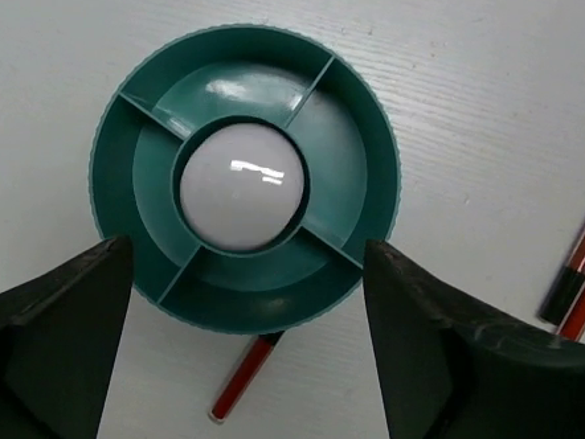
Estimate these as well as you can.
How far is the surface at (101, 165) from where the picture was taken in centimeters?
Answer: 24.5 cm
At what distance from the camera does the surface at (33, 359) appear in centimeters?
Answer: 8.8 cm
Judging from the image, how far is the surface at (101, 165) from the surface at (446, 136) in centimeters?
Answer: 21.7 cm
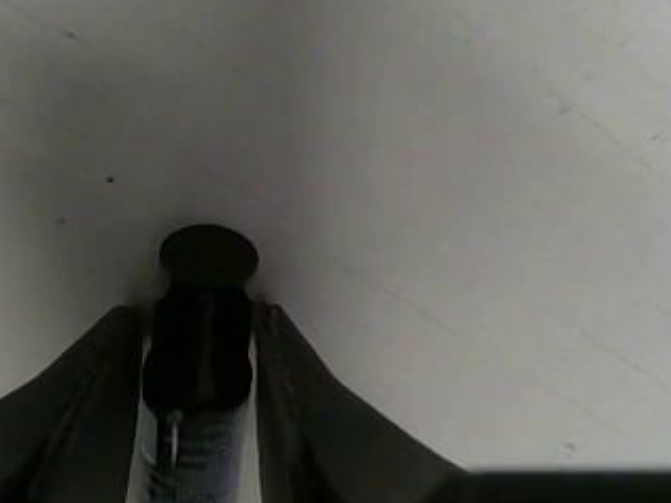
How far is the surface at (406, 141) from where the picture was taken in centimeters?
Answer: 12.6 cm
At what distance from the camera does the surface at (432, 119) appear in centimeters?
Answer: 12.4 cm
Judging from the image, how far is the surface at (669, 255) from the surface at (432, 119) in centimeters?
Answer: 5.2 cm
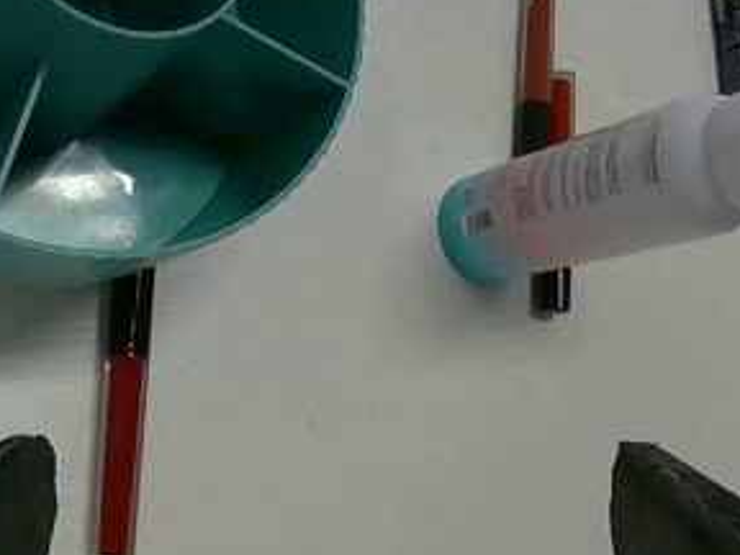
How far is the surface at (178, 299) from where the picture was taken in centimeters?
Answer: 33.7 cm
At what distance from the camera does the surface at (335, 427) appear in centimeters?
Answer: 36.1 cm
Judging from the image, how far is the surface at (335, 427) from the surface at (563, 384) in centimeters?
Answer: 11.3 cm
